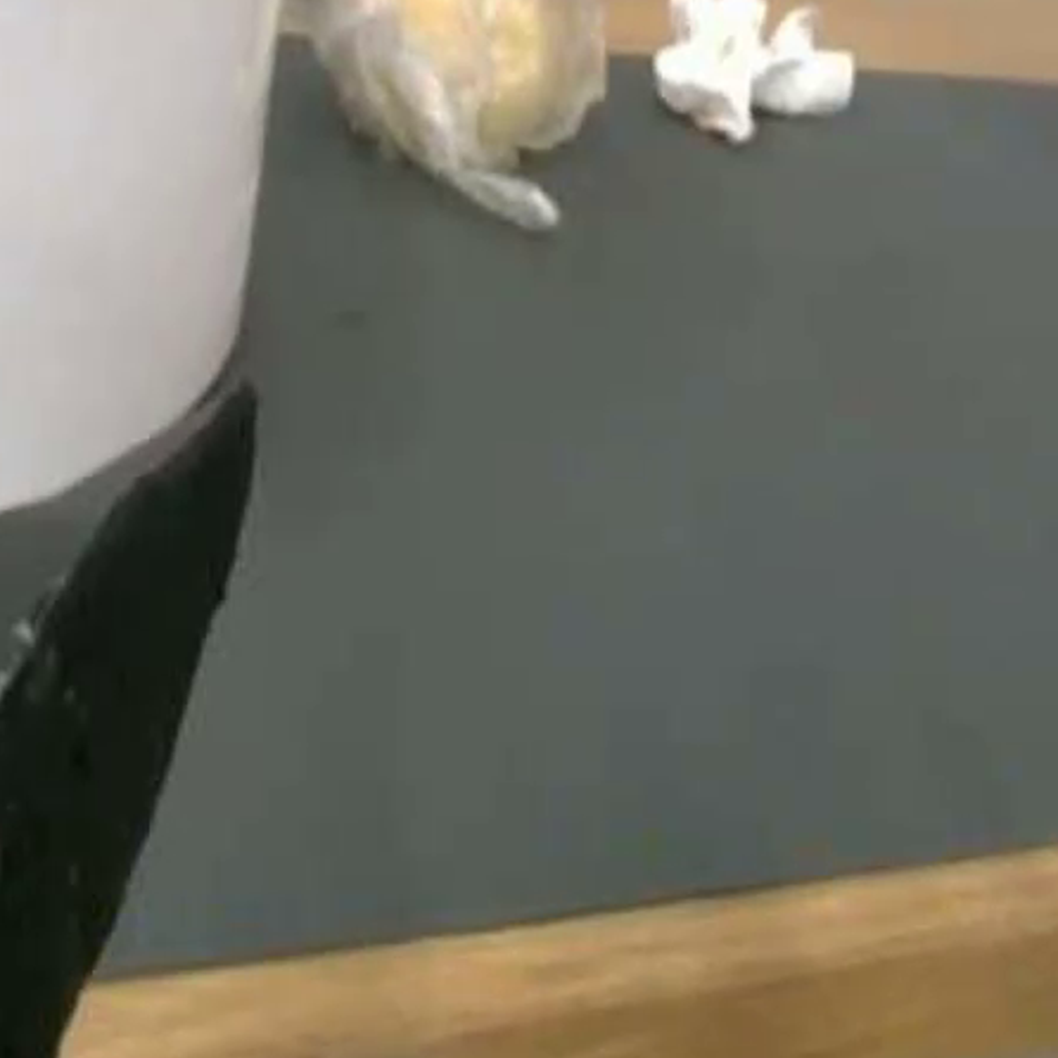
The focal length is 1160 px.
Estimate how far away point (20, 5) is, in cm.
16.7
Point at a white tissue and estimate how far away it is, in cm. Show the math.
Position in the image: (719, 69)
Edge pixels: (667, 45), (851, 90)
Size in pixels = √((851 - 667)² + (90 - 45)²) = 189 px
Real size ≈ 7.8 cm
Distance from the camera = focal length × real size / size in pixels = 1160 × 7.8 / 189 = 47.9 cm
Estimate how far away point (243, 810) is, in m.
0.172
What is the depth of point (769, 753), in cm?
19.4
